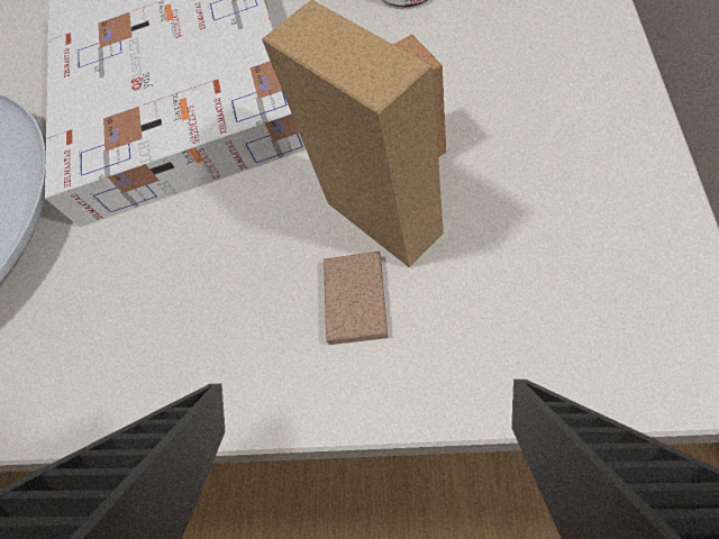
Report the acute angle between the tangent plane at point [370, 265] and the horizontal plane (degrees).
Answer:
About 0°
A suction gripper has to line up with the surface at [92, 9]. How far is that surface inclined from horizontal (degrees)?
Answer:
About 0°
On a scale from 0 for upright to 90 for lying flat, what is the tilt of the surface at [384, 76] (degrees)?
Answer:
About 90°
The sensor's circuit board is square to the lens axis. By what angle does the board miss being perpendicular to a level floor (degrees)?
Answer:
About 61°
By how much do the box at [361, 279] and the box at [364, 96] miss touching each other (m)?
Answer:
About 0.005m
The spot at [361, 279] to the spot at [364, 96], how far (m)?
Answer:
About 0.122m
